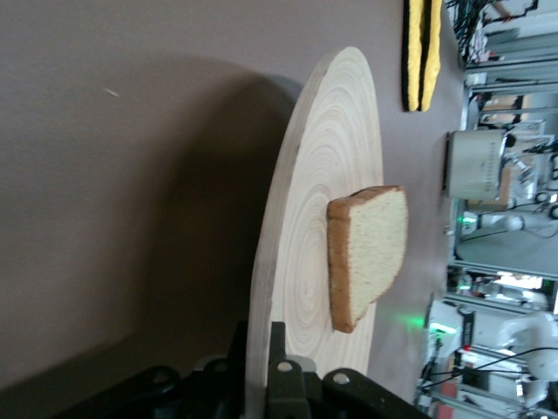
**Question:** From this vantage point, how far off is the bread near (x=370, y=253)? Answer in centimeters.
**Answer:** 29.5 cm

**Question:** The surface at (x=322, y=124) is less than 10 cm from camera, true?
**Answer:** nope

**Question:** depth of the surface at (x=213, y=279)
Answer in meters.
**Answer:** 0.193 m

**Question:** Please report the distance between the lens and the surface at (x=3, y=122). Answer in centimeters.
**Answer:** 10.2 cm

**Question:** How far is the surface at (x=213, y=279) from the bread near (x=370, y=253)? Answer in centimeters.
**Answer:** 15.4 cm

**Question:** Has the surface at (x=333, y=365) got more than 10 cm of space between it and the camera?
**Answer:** yep

